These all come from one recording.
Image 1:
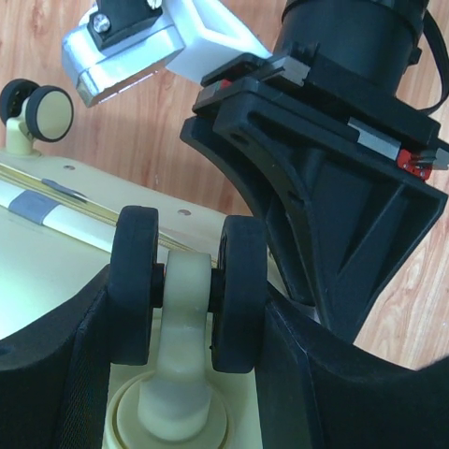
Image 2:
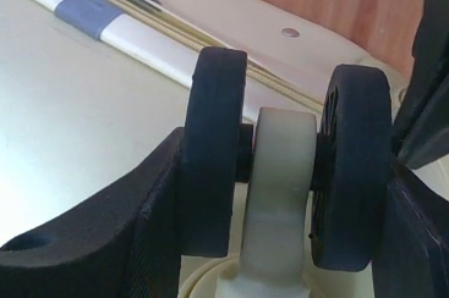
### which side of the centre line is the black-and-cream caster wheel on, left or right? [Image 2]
right

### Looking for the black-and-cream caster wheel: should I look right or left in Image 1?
left

